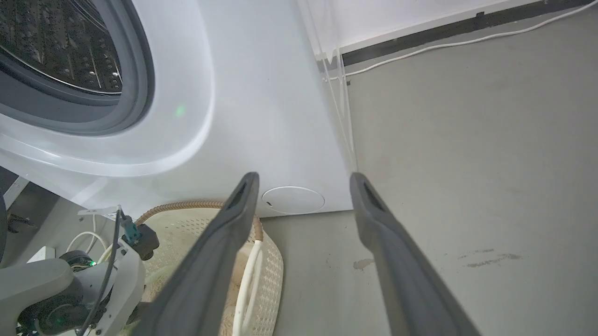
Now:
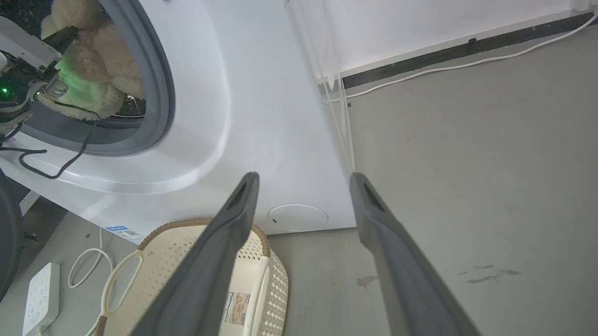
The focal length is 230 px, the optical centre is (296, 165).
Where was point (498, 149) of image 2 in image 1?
[503, 130]
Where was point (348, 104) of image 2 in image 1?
[347, 83]
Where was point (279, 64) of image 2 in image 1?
[267, 25]
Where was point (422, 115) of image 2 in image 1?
[425, 94]
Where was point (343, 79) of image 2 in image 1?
[342, 56]
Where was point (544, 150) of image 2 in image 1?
[551, 131]
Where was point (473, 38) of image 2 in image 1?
[481, 12]
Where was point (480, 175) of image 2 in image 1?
[484, 157]
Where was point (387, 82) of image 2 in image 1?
[389, 58]
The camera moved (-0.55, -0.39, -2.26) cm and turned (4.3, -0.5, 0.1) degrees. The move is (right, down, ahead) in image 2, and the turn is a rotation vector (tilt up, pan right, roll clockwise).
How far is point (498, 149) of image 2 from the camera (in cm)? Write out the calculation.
In image 1: (503, 130)
Lens distortion: too large to triangulate
Depth by eye ≈ 47.5 cm
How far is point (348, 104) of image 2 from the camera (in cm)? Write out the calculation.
In image 1: (347, 83)
Lens distortion: small
Corrected for the turn = (347, 83) rotated by (-4.3, 0.5, -0.1) degrees = (348, 102)
Disparity in y = 102 - 104 = -2 px, too small to triangulate
Depth by eye ≈ 75.2 cm
